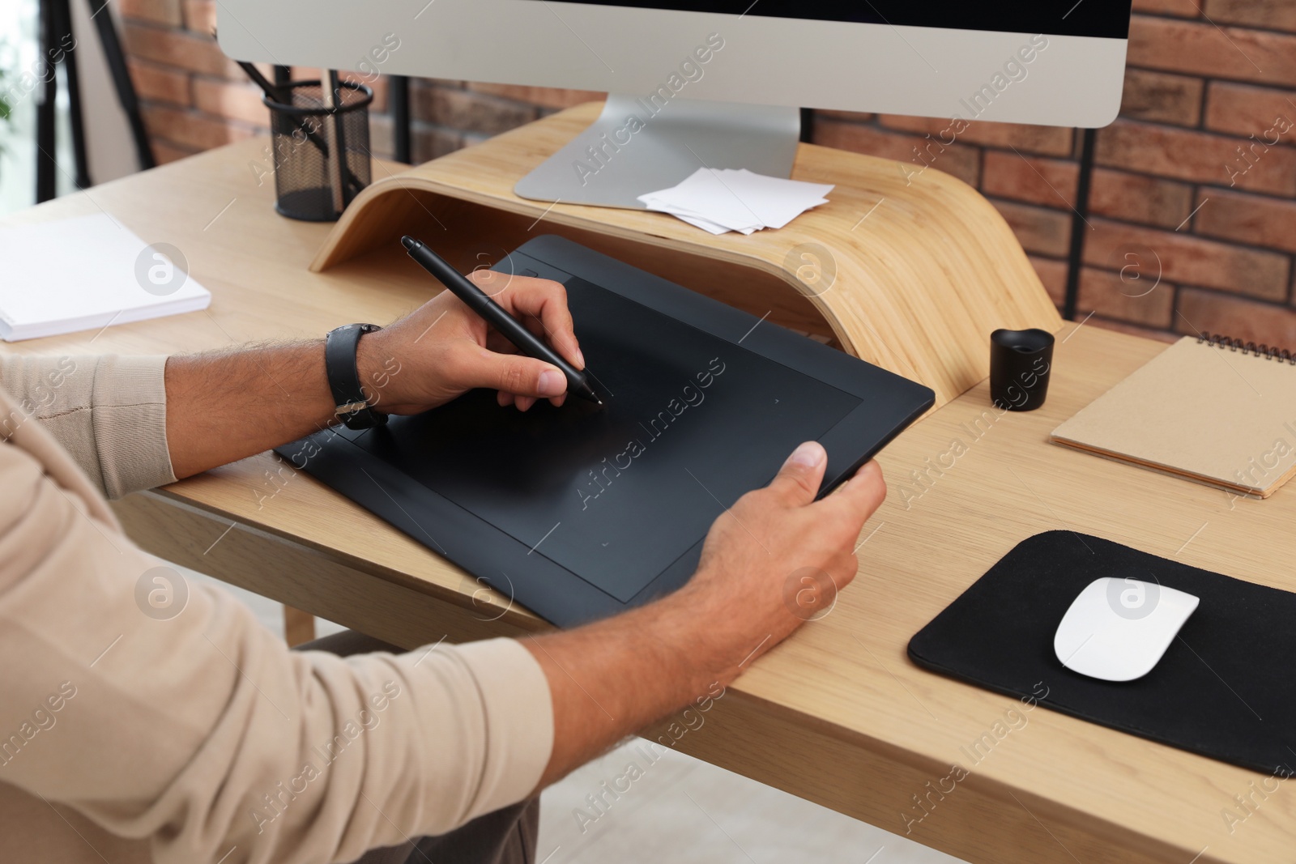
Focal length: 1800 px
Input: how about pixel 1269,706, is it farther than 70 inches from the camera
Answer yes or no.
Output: No
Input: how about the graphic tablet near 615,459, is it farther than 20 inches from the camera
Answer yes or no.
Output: Yes
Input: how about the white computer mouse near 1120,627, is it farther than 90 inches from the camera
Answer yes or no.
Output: No
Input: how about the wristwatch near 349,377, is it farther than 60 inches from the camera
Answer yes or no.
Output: No
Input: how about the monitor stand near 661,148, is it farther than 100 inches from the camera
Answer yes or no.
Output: No
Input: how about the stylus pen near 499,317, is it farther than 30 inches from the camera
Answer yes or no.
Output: Yes
